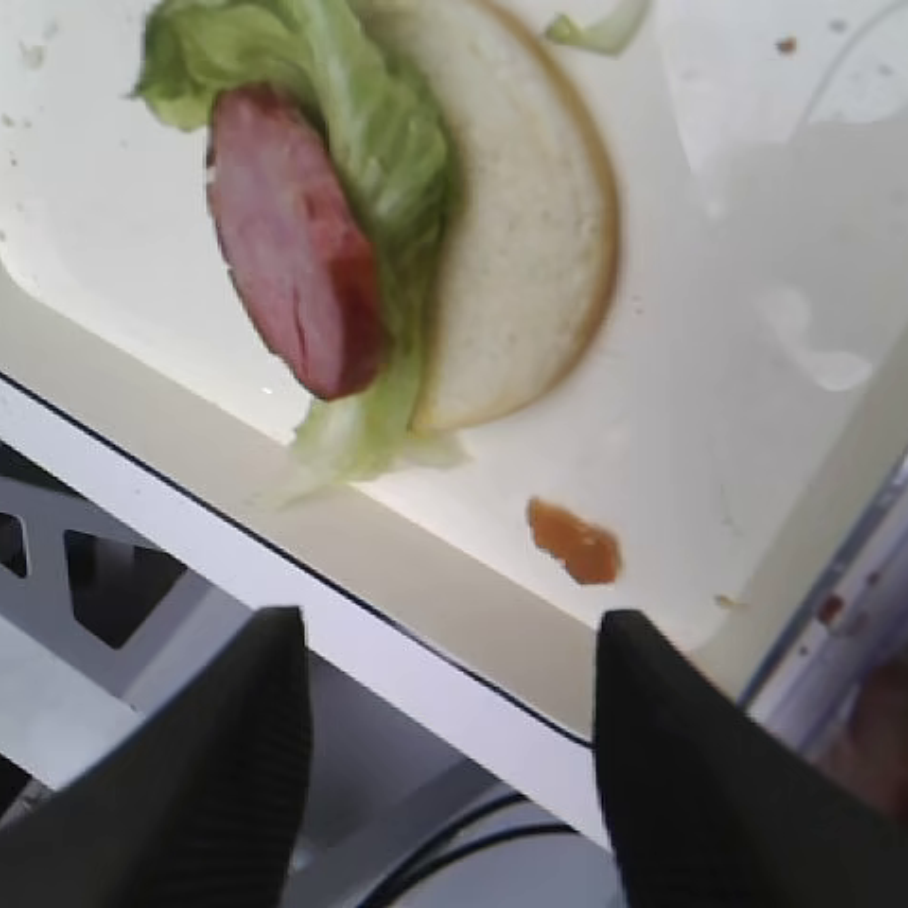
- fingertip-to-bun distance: 3 inches
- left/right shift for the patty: Left: 1 inch
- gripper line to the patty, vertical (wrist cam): Up: 2 inches
